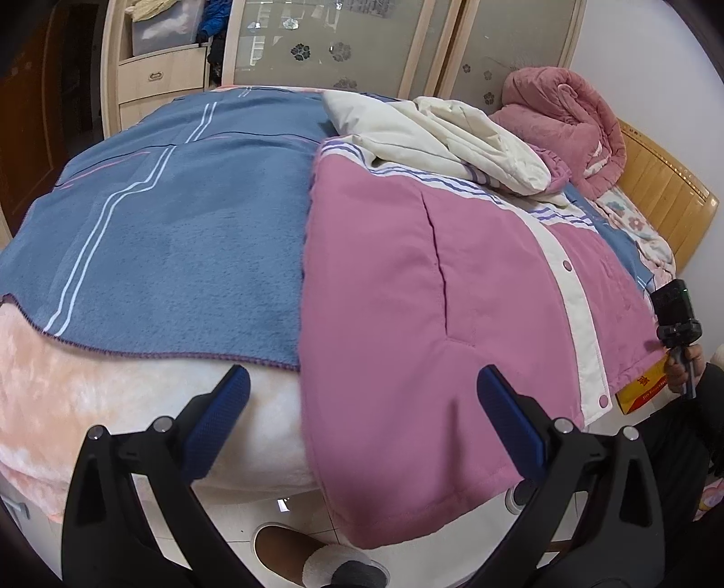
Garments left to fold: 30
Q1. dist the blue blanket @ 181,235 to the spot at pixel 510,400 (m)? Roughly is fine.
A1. 0.20 metres

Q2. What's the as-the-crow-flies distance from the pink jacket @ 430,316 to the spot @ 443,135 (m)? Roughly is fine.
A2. 0.29 metres

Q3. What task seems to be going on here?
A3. Someone seems to be handling or folding a pink garment on a bed using hand-held grippers.

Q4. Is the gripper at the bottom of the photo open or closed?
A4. It is open.

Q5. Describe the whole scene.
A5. A pink garment with a white button strip and a cream lining is spread over the edge of a bed, on top of a blue cover with white lines. A rolled pink quilt sits near the wooden headboard, with cabinets and frosted glass doors behind the bed. Black gripper fingers show at the bottom, and a person's hand at the right holds a black device.

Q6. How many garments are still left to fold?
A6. There are 30 garments left to fold.

